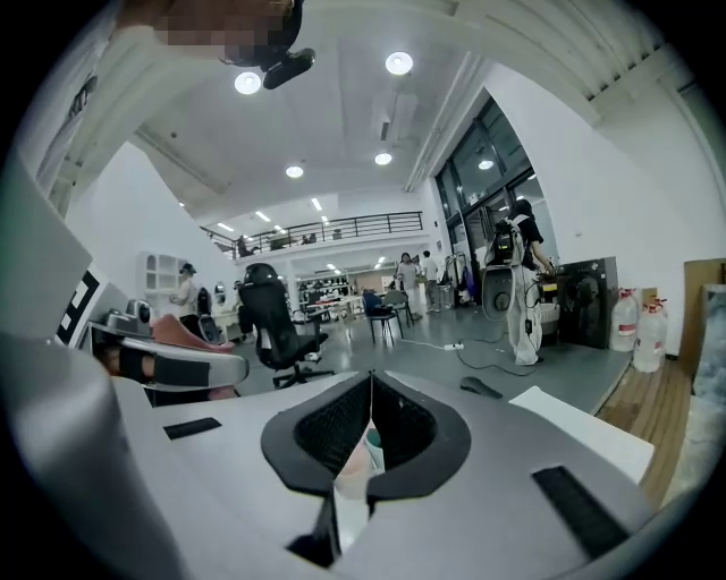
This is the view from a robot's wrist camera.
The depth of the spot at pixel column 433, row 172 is 4.85m.
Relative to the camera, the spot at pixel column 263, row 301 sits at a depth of 1.13m.
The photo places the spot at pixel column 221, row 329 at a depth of 2.88m.
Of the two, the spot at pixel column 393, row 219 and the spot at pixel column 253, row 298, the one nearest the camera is the spot at pixel column 253, row 298.
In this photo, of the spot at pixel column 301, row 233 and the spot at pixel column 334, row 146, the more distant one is the spot at pixel column 301, row 233.
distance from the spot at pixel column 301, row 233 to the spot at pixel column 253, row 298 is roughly 5.65m
